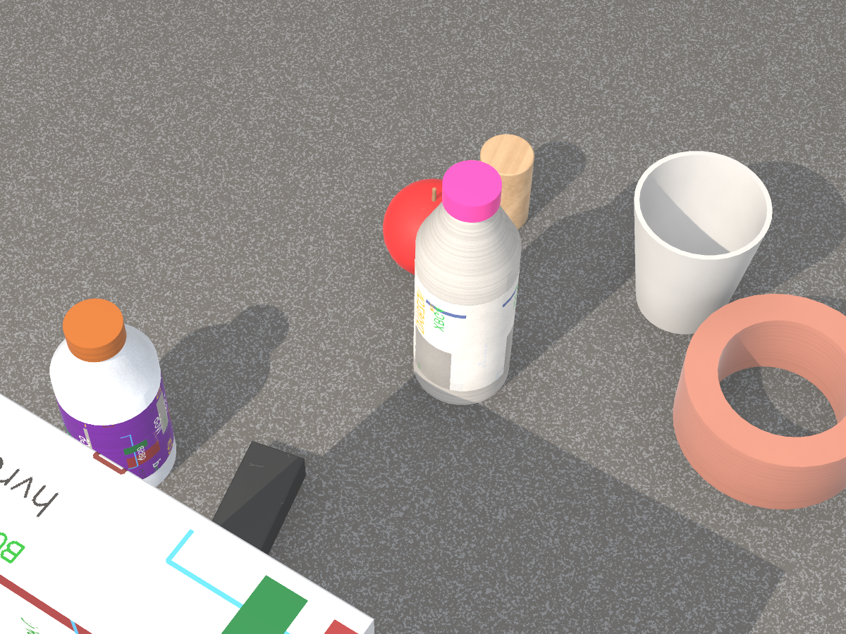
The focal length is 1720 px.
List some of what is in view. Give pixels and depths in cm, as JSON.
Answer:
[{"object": "box", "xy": [261, 495], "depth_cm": 92.7}]

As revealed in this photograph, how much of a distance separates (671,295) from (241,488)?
266mm

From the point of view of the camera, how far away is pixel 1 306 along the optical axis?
1.02 meters

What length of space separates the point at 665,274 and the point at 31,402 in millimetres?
368

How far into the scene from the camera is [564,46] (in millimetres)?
1145

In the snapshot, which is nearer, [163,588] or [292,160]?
[163,588]

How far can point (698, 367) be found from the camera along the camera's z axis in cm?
94.6

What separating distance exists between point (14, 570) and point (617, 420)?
45.8cm

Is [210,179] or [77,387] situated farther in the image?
[210,179]

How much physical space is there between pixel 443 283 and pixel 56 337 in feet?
0.84

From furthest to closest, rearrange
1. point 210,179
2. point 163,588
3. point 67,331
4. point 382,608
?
point 210,179
point 382,608
point 67,331
point 163,588

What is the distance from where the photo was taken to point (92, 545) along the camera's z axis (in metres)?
0.61

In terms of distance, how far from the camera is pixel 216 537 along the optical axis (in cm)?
61.0

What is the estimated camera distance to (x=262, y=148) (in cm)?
109.1

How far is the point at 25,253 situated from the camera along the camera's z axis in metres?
1.04

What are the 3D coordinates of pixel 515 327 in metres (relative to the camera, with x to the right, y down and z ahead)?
(0.055, 0.006, 1.017)

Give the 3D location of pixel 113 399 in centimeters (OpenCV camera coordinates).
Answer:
(-15.7, 4.2, 87.2)

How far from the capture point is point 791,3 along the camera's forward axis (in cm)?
117.1
